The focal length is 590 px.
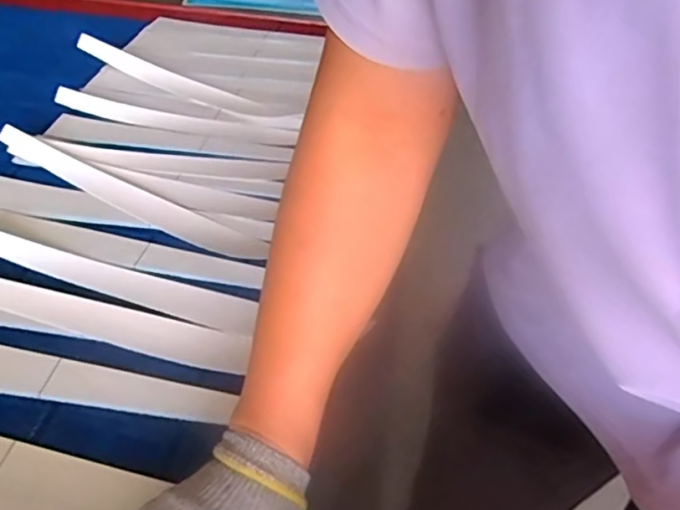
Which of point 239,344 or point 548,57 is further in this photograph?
point 239,344

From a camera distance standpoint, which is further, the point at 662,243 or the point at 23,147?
the point at 23,147

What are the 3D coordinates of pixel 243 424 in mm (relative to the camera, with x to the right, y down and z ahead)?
(-59, 101, 349)

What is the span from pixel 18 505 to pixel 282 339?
217mm

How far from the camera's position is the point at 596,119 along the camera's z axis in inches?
8.05

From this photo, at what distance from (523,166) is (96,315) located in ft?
1.265

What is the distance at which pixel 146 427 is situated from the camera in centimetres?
42.3

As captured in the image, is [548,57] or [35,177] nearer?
[548,57]

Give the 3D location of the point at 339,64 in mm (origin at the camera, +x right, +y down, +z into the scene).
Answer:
(-2, -108, 335)

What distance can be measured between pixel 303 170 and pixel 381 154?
46 mm

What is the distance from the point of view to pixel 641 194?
21.0cm

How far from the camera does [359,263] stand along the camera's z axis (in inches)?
14.03

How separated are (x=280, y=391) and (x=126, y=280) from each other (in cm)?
25.7

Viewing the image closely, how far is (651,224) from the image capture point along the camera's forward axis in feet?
0.699

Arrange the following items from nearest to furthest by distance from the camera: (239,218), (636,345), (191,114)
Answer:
(636,345)
(239,218)
(191,114)

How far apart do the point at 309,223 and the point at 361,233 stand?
3.1 centimetres

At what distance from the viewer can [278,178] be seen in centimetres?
65.9

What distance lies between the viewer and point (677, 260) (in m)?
0.214

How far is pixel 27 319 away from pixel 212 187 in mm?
247

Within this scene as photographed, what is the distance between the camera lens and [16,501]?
374 mm

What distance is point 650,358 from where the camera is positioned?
26.3cm

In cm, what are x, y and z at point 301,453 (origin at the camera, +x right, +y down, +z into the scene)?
(-2.4, 11.5, 34.3)

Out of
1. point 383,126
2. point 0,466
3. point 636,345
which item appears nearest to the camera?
point 636,345
